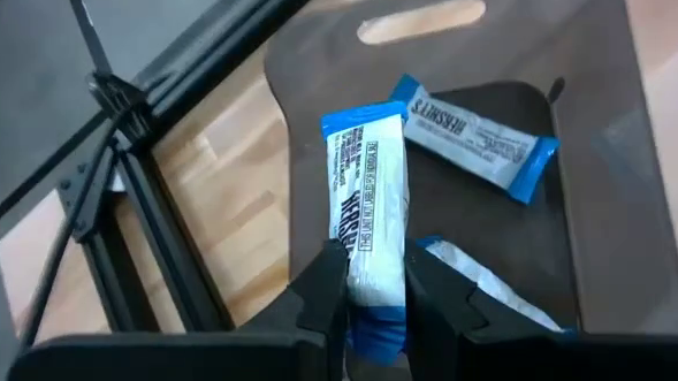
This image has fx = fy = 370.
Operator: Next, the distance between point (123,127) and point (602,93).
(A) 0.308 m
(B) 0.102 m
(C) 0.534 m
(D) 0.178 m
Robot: (A) 0.308 m
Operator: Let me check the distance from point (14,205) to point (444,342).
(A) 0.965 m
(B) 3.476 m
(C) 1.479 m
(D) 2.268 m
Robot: (D) 2.268 m
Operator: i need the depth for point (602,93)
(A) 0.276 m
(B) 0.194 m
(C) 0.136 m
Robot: (B) 0.194 m
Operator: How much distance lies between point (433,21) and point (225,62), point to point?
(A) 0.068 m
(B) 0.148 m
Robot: (B) 0.148 m
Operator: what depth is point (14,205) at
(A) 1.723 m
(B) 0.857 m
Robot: (A) 1.723 m
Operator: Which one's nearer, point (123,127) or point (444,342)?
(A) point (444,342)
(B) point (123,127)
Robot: (A) point (444,342)
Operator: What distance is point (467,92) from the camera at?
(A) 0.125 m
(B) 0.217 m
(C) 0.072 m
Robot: (B) 0.217 m
